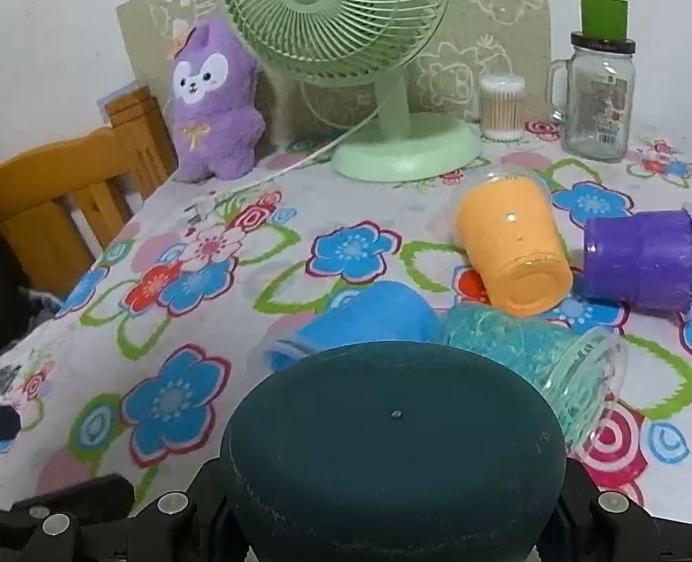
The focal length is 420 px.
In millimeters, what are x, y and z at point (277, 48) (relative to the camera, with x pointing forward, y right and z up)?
(346, -67, 214)

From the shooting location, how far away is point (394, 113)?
0.450 m

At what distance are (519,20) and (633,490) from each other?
1.761 feet

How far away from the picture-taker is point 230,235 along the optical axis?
1.364 ft

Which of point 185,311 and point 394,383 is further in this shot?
point 185,311

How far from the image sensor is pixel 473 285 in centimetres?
28.8

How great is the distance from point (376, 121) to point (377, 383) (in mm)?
479

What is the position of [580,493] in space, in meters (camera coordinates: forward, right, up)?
(0.071, 0.049, -0.045)

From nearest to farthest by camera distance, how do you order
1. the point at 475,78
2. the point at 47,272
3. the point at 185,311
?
the point at 185,311 < the point at 475,78 < the point at 47,272

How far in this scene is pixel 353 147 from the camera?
1.546ft

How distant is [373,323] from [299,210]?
0.252m

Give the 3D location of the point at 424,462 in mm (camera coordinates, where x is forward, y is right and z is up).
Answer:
(64, 12, -30)

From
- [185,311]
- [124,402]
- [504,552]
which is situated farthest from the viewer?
[185,311]

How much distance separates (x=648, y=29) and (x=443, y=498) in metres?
0.644

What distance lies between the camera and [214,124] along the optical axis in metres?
0.493

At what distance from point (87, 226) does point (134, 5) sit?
17.82 inches

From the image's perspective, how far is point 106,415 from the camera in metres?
0.262

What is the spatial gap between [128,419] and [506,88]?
19.58 inches

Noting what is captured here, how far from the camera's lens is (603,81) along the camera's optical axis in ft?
1.139

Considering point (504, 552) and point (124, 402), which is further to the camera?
point (124, 402)

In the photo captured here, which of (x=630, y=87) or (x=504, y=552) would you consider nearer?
(x=504, y=552)

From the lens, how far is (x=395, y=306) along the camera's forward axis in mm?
209

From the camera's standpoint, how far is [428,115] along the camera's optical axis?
20.11 inches
